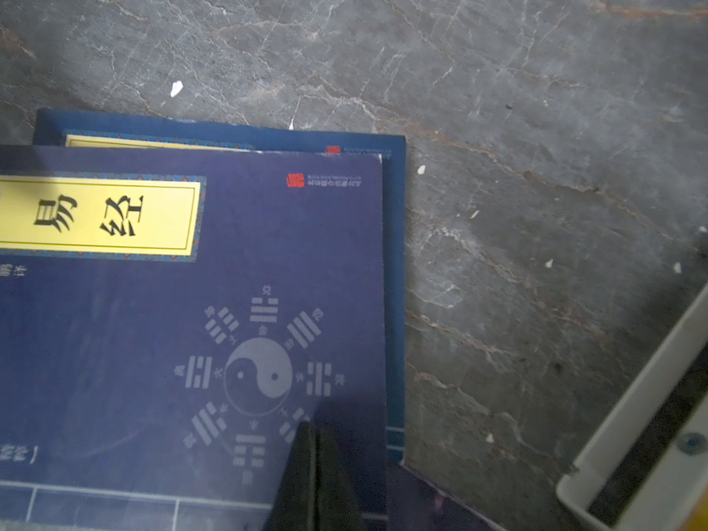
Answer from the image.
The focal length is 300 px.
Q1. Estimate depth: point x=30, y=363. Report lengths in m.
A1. 0.093 metres.

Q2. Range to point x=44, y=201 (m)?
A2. 0.109 metres.

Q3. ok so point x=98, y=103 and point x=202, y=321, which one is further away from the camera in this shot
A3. Point x=98, y=103.

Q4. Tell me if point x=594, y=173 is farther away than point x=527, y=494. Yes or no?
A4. Yes.

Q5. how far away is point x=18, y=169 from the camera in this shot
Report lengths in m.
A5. 0.111 metres.

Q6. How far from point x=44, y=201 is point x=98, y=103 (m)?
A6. 0.075 metres.

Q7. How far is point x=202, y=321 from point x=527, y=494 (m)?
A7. 0.143 metres.

